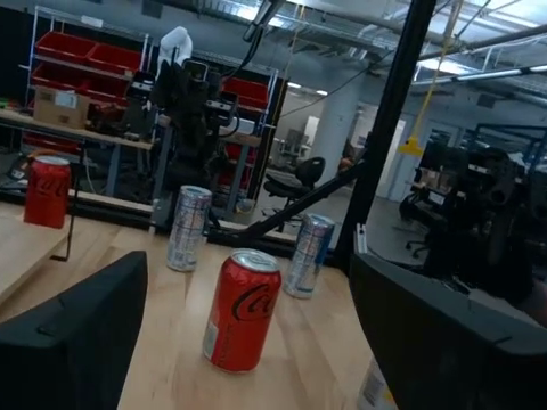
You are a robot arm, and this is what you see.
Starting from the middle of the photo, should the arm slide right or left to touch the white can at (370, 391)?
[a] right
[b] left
a

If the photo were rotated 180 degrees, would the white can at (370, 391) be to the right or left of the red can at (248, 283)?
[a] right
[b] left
b

